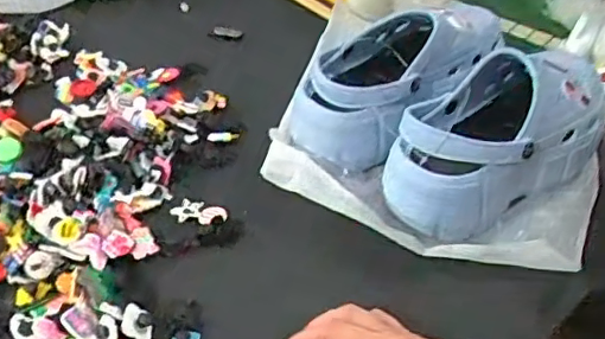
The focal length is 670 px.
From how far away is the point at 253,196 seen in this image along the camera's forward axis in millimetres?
594

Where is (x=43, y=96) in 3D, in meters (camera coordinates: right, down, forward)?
(-0.274, -0.077, 0.706)

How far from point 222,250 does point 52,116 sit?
0.25 metres

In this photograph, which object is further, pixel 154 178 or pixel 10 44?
pixel 10 44

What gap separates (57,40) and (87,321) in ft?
1.39

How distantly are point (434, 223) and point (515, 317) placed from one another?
3.95 inches

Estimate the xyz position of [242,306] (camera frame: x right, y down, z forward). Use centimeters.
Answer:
(-4.7, 10.6, 51.8)

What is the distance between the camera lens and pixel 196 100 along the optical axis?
2.283 ft

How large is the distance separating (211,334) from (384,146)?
0.759 ft

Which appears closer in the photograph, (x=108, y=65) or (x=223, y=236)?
(x=223, y=236)

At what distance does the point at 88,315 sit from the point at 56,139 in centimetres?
21.5

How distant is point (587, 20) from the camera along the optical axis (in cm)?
103.6

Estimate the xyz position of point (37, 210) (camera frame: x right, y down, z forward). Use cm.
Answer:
(-21.2, 3.3, 53.4)

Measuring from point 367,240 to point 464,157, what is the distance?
10.5 cm

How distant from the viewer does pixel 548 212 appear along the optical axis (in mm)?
577

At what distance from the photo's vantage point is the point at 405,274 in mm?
552

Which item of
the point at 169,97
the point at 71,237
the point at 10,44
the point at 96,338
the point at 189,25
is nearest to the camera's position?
the point at 96,338

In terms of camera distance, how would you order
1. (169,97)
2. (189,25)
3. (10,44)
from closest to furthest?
(169,97) < (10,44) < (189,25)

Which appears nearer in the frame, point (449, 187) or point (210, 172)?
point (449, 187)

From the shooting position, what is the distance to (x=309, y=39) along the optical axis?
873 mm

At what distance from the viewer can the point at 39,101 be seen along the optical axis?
696mm

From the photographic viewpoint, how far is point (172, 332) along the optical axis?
0.48m

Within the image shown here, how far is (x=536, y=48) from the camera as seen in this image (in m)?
1.03
